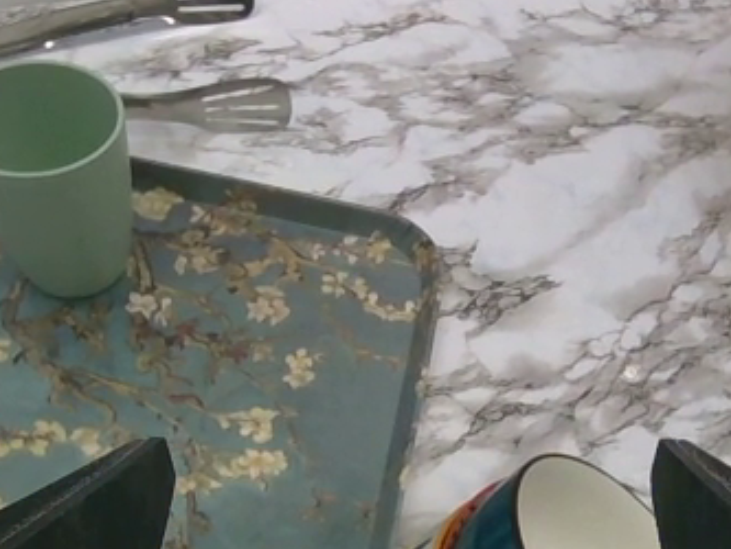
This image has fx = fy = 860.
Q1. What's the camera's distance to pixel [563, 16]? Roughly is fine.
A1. 681 mm

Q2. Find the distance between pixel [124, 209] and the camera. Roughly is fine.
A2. 454 mm

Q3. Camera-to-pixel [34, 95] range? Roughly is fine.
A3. 442 mm

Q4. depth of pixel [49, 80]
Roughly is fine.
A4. 439 mm

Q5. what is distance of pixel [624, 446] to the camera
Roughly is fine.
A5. 455 mm

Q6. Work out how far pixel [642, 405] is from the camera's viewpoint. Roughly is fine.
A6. 471 mm

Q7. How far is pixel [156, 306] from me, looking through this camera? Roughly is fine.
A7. 483 mm

